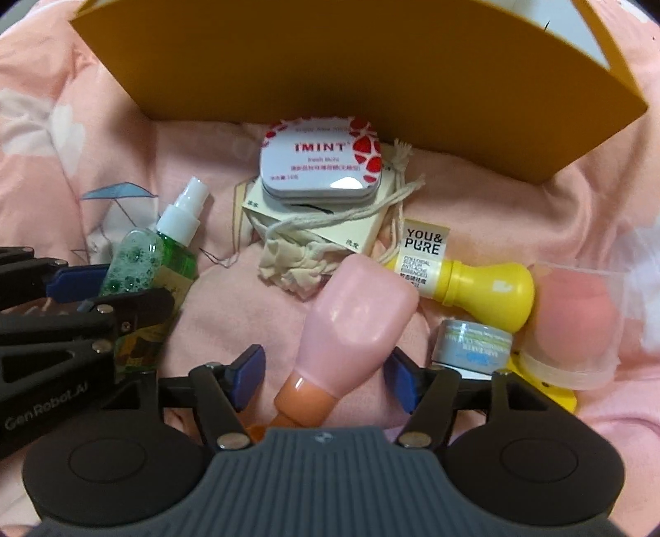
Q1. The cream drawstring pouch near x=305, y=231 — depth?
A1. 14.9 cm

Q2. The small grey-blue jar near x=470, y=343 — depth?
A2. 13.6 cm

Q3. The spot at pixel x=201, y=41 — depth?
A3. 10.7 cm

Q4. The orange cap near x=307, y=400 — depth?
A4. 13.0 cm

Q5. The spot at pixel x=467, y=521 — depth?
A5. 3.2 cm

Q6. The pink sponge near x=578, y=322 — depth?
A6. 11.1 cm

